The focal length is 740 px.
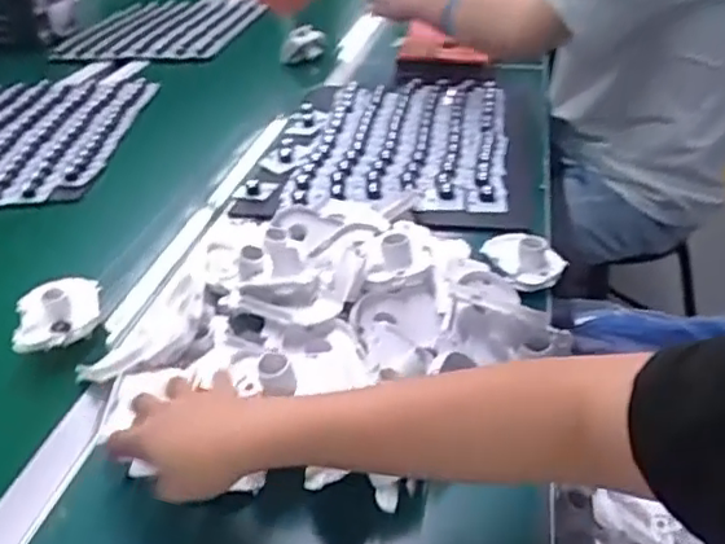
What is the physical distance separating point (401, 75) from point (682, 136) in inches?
16.93

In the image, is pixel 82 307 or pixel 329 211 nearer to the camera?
pixel 82 307

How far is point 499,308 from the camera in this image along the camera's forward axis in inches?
23.29

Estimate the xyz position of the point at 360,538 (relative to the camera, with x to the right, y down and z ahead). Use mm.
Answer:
(-1, 193, 535)

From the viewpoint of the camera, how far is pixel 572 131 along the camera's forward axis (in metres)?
1.117

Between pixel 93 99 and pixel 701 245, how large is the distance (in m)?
1.026

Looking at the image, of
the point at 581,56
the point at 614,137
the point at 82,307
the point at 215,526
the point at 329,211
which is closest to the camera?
the point at 215,526

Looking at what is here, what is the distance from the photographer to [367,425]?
43.3 centimetres

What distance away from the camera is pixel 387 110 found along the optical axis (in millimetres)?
1076

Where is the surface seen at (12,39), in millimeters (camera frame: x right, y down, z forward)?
(-664, -440, 1396)

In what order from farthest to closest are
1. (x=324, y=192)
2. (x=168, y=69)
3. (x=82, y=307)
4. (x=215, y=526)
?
(x=168, y=69) > (x=324, y=192) > (x=82, y=307) > (x=215, y=526)

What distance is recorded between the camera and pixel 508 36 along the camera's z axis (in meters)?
1.086

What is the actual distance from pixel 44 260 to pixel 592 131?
80.1 centimetres

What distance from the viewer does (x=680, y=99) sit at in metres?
1.076

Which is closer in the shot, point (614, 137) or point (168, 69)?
point (614, 137)

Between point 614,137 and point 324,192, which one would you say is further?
point 614,137

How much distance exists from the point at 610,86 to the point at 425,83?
0.881ft

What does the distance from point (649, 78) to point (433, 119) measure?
1.048 ft

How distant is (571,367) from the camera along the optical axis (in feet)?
1.395

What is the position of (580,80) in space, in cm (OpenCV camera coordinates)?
(30.9, -27.1, 104.5)

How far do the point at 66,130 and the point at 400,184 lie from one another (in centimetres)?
54.5

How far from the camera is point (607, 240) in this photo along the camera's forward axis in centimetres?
119.6

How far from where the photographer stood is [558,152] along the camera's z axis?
114.8 cm
